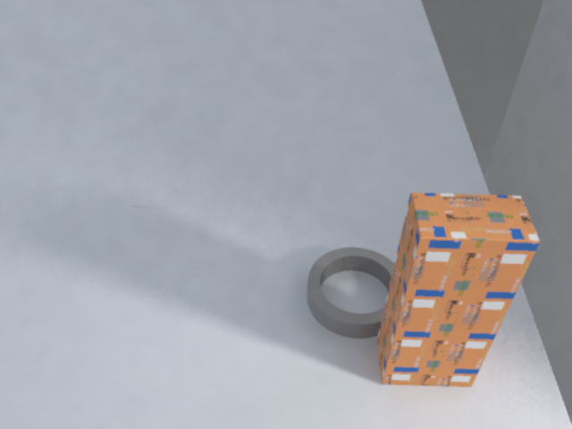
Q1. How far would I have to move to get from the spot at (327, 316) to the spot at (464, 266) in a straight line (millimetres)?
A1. About 181 millimetres.

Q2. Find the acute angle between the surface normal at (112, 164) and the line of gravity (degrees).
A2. About 0°.

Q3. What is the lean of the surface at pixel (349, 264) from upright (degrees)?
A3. About 0°.

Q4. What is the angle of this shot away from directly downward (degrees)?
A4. About 46°.

